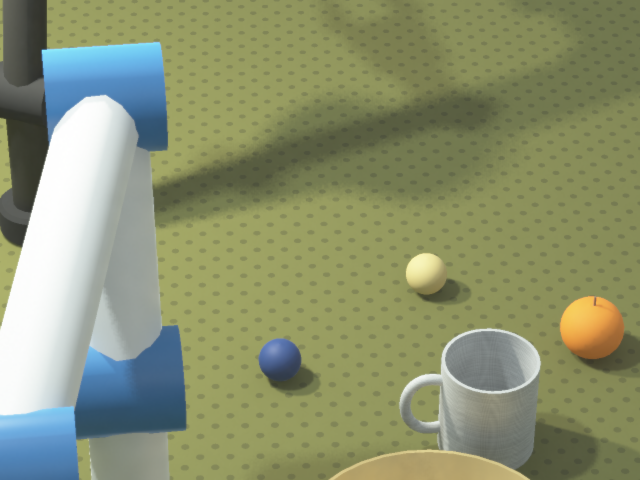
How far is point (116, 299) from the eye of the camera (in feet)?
6.224

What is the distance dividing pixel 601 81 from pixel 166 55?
1.576 ft

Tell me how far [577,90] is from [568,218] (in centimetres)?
23.0

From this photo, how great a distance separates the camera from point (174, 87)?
8.565ft

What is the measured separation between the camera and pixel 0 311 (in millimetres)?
2310

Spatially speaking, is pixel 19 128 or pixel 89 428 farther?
pixel 19 128

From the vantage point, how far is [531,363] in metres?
2.132

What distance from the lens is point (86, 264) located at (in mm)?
1752

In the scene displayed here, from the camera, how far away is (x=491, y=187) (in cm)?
247.2

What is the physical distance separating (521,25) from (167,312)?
63.2cm

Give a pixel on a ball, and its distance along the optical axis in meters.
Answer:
(280, 359), 2.207 meters

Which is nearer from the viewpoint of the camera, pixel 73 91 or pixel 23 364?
pixel 23 364

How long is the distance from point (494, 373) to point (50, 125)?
52.8 cm

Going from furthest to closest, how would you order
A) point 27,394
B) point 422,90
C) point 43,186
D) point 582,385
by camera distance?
point 422,90, point 582,385, point 43,186, point 27,394

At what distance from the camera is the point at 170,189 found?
8.090 ft

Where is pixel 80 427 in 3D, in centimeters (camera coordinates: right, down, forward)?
(-19.1, 14.9, 191.3)

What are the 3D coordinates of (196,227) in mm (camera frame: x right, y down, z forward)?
(-124, -13, 2416)

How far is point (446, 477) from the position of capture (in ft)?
6.877
